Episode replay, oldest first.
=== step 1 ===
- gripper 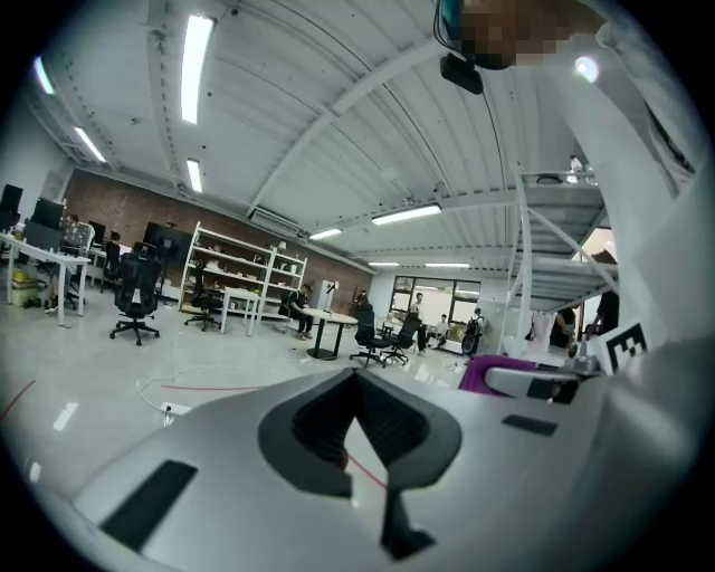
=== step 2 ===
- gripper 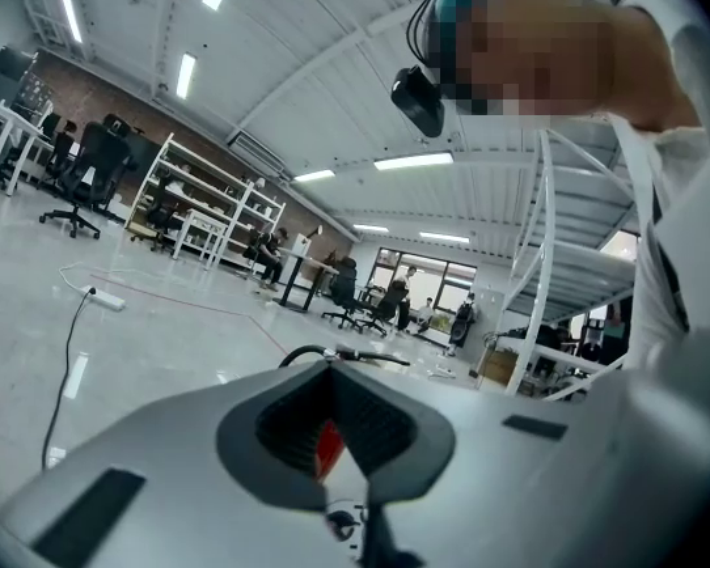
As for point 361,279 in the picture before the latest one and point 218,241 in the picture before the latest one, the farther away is point 361,279 in the picture before the latest one.
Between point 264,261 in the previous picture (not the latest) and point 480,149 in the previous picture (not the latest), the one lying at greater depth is point 264,261 in the previous picture (not the latest).
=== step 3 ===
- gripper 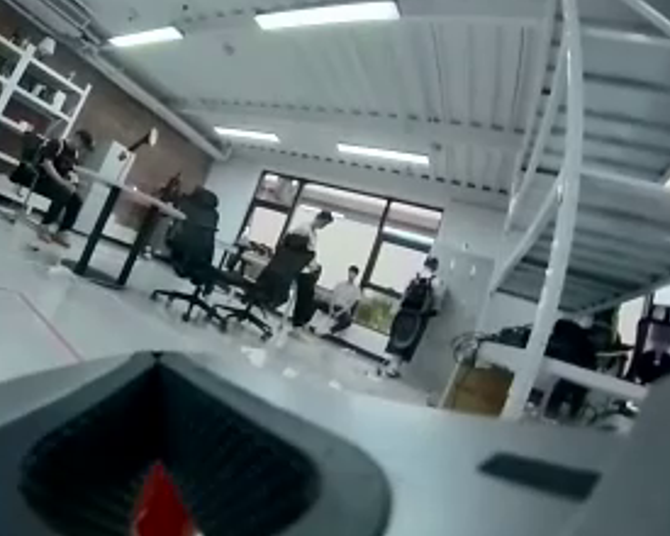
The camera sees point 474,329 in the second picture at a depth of 4.5 m.
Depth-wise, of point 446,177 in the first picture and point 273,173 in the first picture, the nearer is point 446,177 in the first picture.
